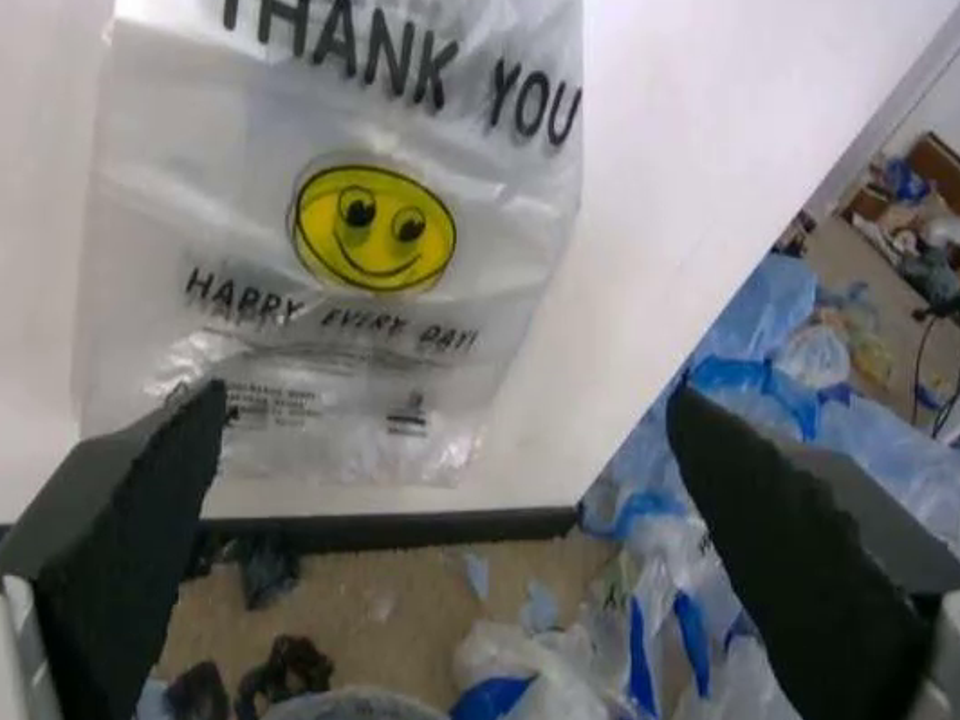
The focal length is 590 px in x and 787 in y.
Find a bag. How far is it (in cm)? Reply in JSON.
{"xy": [336, 181], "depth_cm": 34.5}
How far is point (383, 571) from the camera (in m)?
0.719
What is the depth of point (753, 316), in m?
0.886
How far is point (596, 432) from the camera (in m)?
0.758
